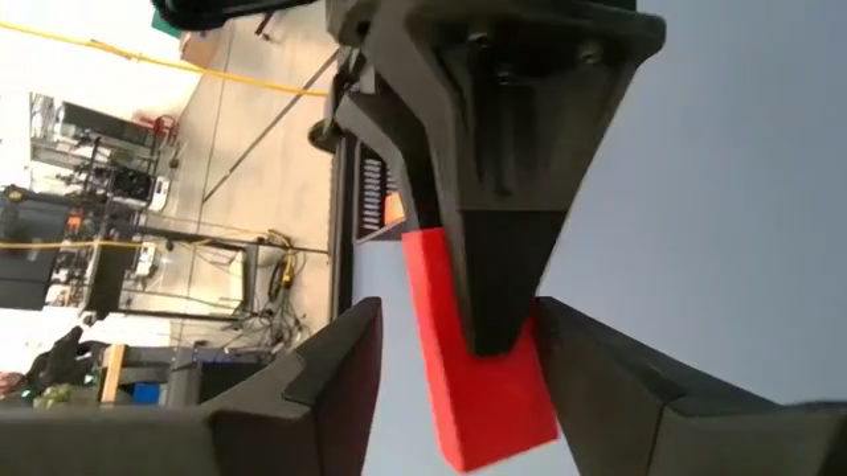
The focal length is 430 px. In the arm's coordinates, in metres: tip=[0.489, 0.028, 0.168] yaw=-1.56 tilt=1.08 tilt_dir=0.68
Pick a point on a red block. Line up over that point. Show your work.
Red block: pixel (492, 407)
Spot straight below the gripper: (466, 316)
Offset right in the picture ~ 0.001 m
Offset up in the picture ~ -0.022 m
Picture right, in the arm's axes = (cos(yaw), sin(yaw)) = (cos(-1.56), sin(-1.56)) = (0.011, -1.000)
Picture up, in the arm's axes = (-sin(yaw), cos(yaw)) = (1.000, 0.011)
Move = offset right * picture right + offset up * picture up = 0.001 * (0.011, -1.000) + (-0.022) * (1.000, 0.011) = (-0.022, -0.001) m
Target = tip + move = (0.489, 0.028) + (-0.022, -0.001) = (0.467, 0.027) m
Distance to move = sqrt((-0.022)**2 + (-0.001)**2) = 0.022 m
Already lined up (within 0.02 m)? 0.022 >= 0.02, so no
